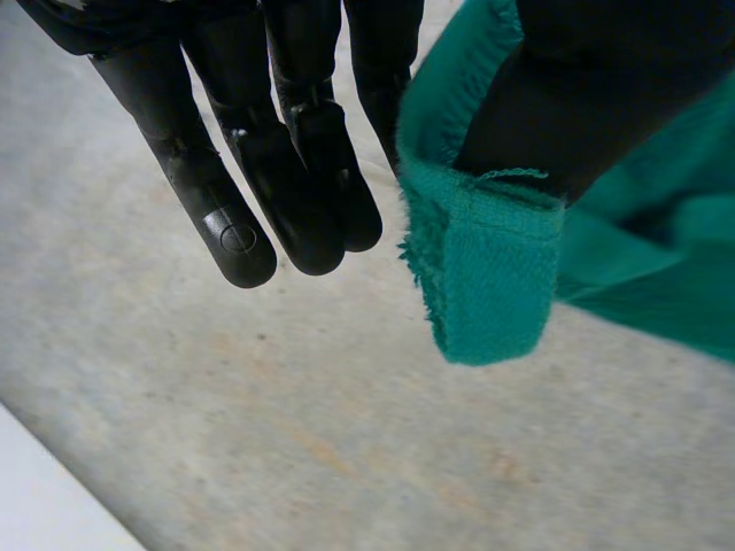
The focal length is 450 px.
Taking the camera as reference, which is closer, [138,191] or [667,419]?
[667,419]

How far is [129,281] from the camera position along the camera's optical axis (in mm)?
579

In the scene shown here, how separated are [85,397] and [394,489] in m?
0.395

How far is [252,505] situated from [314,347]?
0.594 ft

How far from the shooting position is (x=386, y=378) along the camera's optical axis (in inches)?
19.12

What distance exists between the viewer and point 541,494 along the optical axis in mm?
441

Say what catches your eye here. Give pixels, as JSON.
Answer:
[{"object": "towel", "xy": [494, 288]}]

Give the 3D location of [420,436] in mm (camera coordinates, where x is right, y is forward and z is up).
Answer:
(54, 467, -163)

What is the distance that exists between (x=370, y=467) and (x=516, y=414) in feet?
0.525

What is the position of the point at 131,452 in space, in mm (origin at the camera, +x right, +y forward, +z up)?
(-278, 524, -204)

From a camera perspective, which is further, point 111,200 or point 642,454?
point 111,200

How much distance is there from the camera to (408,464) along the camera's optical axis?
46.3 centimetres

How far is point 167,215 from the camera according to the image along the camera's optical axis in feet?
1.935

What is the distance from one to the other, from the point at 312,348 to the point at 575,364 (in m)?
0.280

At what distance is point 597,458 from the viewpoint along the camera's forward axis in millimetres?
441

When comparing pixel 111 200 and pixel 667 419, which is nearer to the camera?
pixel 667 419

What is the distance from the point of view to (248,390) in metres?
0.512

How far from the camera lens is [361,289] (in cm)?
51.4
